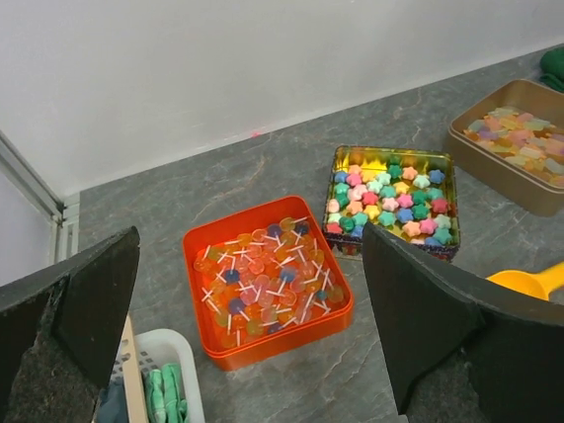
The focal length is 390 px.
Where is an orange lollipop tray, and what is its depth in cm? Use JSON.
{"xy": [224, 229], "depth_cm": 57.0}
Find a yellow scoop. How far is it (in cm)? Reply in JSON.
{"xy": [536, 285], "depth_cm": 43.8}
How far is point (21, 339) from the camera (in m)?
0.075
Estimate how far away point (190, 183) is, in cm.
68.8
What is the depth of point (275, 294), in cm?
51.8
